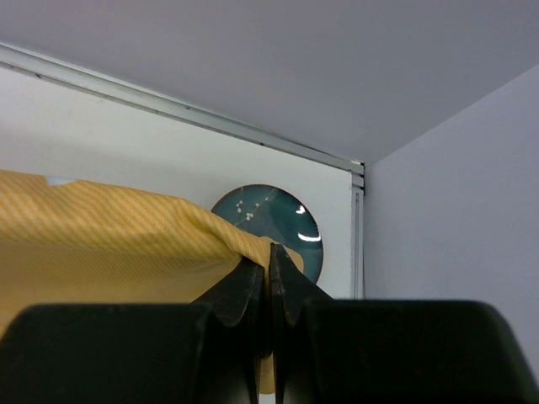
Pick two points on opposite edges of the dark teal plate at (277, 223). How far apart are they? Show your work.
Actual size ≈ 19.3 cm
Edges: (233, 190), (322, 253)
Apparent size = √((322 - 233)² + (253 - 190)²) = 109 px
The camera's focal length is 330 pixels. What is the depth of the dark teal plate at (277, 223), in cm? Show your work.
Depth = focal length · actual size / apparent size = 330 · 19.3 / 109 = 58.4 cm
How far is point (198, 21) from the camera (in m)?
0.439
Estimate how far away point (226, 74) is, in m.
0.528
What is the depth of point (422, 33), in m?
0.418
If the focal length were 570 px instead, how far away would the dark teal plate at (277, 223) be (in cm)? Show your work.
Depth = focal length · actual size / apparent size = 570 · 19.3 / 109 = 100.9 cm
